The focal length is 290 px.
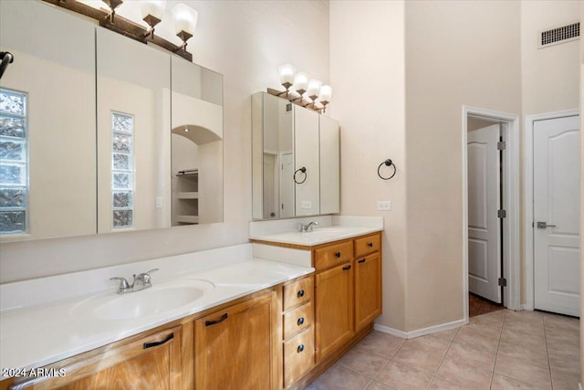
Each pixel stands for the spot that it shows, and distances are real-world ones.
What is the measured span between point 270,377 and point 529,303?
10.4 feet

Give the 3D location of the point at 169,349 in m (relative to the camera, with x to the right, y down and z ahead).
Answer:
(-0.48, 0.60, 1.12)

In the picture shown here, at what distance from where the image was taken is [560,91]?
299cm

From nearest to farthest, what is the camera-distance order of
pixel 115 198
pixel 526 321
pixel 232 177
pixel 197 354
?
pixel 197 354 < pixel 115 198 < pixel 232 177 < pixel 526 321

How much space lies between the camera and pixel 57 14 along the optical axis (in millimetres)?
1289

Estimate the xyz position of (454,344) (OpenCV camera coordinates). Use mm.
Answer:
(1388, 1275, 2438)

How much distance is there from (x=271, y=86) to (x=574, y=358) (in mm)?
3220

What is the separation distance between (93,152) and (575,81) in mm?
4264

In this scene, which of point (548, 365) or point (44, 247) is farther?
point (548, 365)

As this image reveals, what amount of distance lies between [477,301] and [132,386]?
375 cm

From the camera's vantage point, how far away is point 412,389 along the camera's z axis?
6.16ft

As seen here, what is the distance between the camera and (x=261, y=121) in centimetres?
224

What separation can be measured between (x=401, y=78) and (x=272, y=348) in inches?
95.6

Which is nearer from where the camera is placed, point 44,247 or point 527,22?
point 44,247

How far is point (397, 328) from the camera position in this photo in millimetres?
2623

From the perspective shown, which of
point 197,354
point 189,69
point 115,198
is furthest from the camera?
point 189,69

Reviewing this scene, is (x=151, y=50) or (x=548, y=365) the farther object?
(x=548, y=365)

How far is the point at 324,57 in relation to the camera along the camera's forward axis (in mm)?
3094

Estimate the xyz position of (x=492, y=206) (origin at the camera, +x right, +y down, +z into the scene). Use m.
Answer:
(2.31, 0.14, 3.30)

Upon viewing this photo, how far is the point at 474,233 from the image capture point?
11.6 feet

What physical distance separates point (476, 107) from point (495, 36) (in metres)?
0.82

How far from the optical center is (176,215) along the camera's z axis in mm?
1701

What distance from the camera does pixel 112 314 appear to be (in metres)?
1.29
